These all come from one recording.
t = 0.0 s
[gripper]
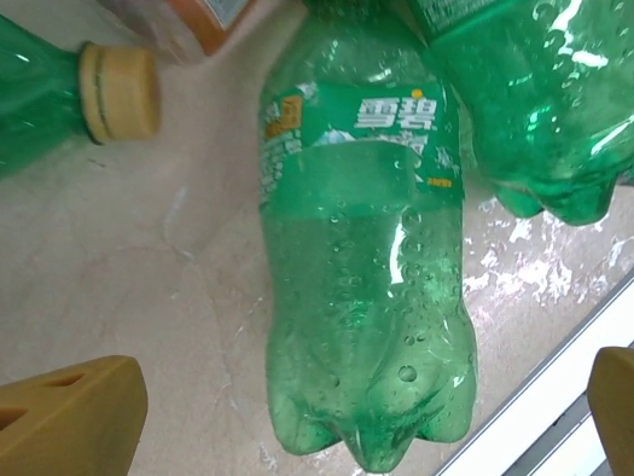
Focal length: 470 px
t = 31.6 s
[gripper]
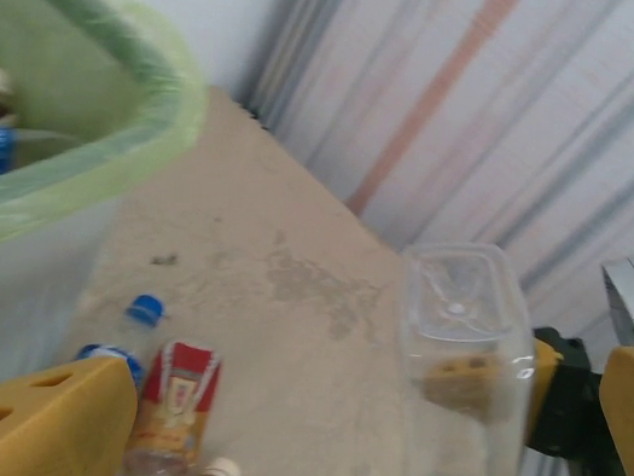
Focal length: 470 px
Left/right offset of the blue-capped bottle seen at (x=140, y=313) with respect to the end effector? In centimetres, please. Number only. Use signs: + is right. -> -20.6
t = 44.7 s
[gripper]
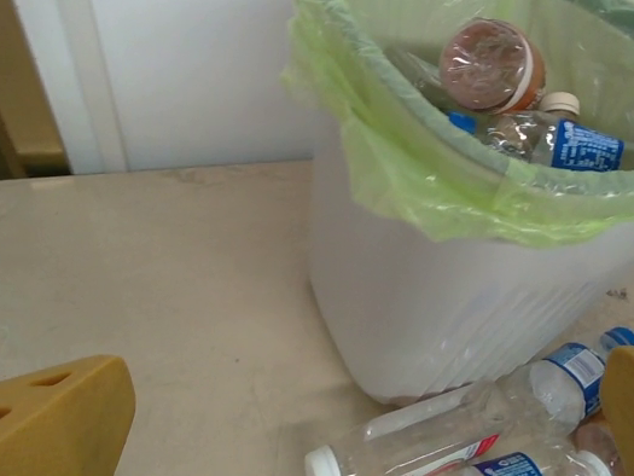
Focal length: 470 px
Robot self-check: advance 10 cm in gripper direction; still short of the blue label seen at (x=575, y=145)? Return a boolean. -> true
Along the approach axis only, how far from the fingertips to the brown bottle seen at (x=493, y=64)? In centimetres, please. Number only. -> 22.7
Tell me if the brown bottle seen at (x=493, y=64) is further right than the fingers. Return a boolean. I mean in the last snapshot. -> true
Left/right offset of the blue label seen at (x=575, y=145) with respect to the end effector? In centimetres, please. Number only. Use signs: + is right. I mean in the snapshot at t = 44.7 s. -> +13.6
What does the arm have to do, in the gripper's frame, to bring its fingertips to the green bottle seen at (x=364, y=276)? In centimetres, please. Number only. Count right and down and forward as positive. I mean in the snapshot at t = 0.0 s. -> (+0.0, -0.1, +3.2)
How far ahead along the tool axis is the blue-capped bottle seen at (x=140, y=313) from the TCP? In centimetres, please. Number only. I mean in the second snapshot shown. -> 27.4
